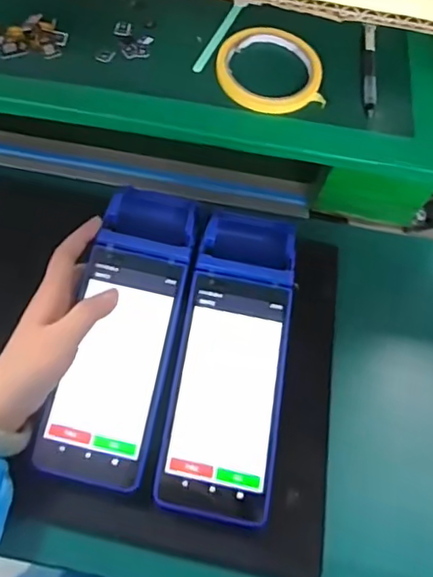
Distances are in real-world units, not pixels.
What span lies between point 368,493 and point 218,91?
1.127ft

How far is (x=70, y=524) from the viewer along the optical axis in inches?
17.08

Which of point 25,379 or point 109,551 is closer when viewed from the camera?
point 25,379

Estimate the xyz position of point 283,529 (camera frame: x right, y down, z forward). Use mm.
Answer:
(46, 159, 448)

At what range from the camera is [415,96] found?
1.519ft

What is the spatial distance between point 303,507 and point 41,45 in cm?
42.7

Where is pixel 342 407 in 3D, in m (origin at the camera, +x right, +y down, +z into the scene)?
(0.109, 0.094, 0.524)

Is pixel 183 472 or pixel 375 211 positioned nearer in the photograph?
pixel 183 472

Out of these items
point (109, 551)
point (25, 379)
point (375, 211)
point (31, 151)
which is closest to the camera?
point (25, 379)

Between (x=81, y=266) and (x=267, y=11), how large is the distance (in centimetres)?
28.9

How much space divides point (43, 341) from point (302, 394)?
0.688 feet

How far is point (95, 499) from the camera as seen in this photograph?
0.436m

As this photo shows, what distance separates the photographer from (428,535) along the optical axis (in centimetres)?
47.5

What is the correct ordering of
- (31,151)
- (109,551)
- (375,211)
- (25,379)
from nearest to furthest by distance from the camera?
(25,379), (109,551), (375,211), (31,151)

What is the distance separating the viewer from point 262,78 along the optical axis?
0.455 metres

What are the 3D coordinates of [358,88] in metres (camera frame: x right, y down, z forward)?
(0.127, -0.177, 0.458)

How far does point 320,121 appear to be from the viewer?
45.2 cm

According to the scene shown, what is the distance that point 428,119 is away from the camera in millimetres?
455

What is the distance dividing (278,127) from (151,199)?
133 millimetres

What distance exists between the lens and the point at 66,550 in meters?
0.434

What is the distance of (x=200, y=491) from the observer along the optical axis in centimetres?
42.7

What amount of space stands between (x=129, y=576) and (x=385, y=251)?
1.152 ft
